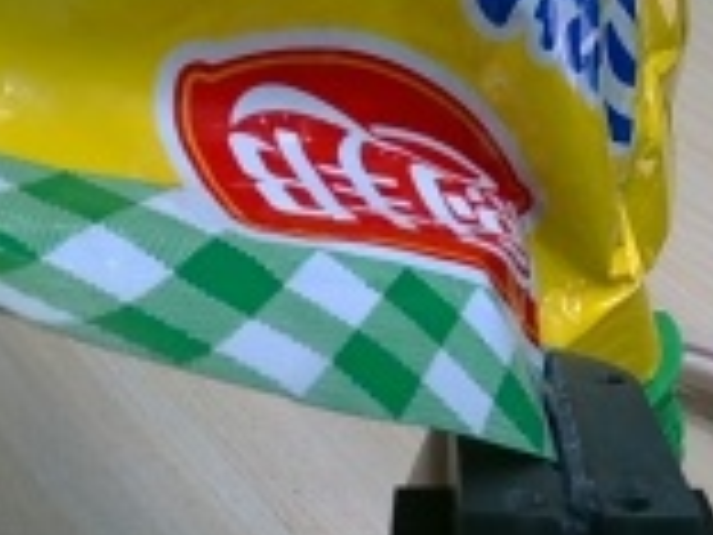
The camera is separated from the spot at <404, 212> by 95 mm.
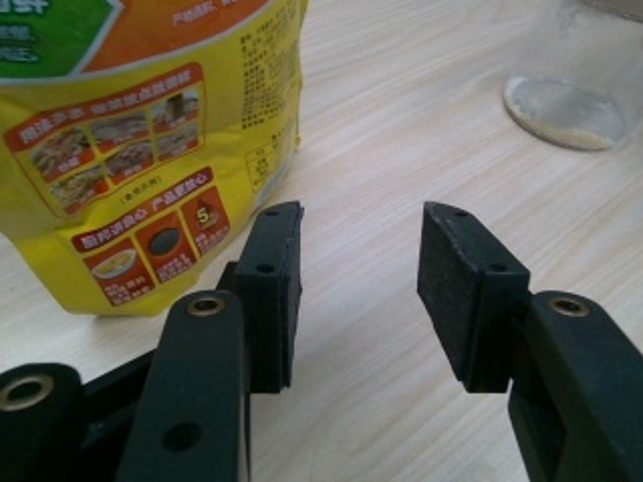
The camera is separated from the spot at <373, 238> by 208 mm.
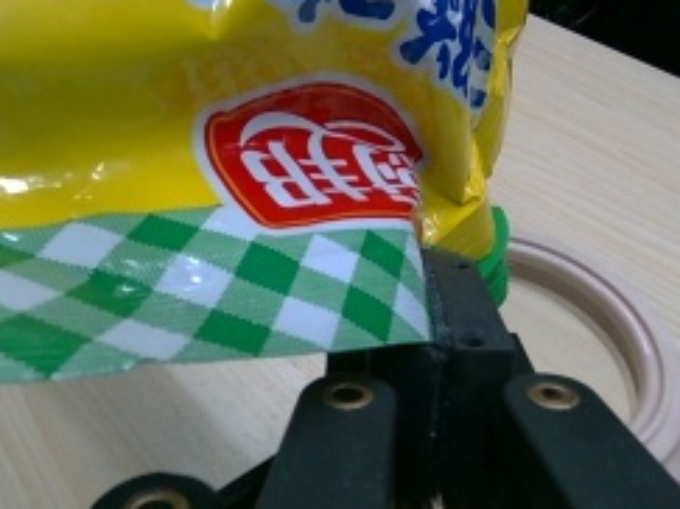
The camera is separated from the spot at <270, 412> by 224 mm.
